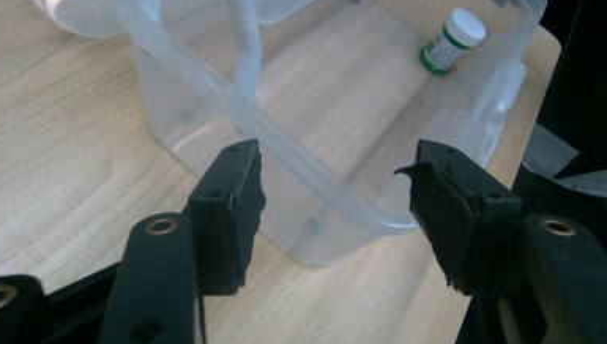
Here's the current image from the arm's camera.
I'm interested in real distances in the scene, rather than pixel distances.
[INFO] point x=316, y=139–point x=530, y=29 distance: 20.1 centimeters.
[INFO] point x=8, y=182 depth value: 19.9 centimeters.
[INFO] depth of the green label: 33.5 centimeters.
